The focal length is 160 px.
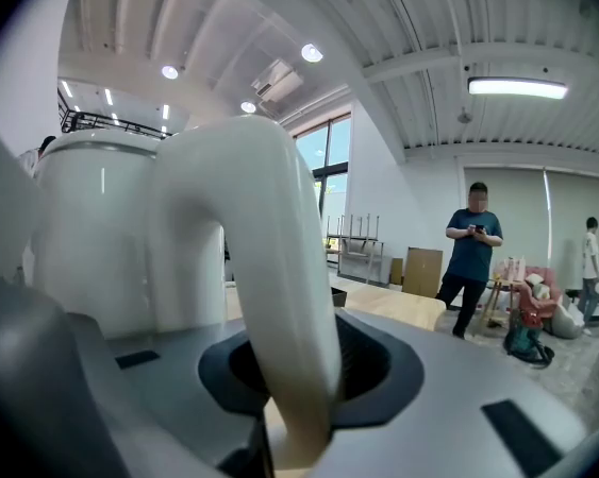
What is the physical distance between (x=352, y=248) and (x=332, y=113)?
4.190 metres

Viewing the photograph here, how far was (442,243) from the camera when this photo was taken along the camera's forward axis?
2.188 m

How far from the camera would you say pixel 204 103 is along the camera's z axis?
14.950ft

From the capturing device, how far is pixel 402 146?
7.829 feet

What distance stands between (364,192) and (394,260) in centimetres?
154.9

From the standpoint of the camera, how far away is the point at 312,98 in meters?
3.974

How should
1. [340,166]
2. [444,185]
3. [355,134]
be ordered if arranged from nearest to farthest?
[444,185] < [355,134] < [340,166]

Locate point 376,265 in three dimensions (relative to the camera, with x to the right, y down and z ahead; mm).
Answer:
(1406, 494, 2757)

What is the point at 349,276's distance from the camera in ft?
10.508

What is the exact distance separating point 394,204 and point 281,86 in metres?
4.964

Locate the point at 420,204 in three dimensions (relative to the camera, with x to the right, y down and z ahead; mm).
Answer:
(2215, -620, 2438)

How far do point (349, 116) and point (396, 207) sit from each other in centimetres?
331.4

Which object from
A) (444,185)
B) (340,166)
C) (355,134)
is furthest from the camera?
(340,166)

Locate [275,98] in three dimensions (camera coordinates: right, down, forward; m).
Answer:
(-0.936, -4.847, 4.417)

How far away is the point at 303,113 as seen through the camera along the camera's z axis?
4.551 meters

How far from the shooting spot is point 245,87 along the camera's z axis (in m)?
4.409

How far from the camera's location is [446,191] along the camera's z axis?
211.3cm

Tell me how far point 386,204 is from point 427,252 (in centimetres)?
119.9

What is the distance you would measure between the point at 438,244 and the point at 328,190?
310.0 centimetres

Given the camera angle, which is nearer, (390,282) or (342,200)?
(390,282)

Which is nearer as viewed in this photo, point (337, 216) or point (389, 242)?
point (389, 242)

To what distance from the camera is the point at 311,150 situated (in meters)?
4.930
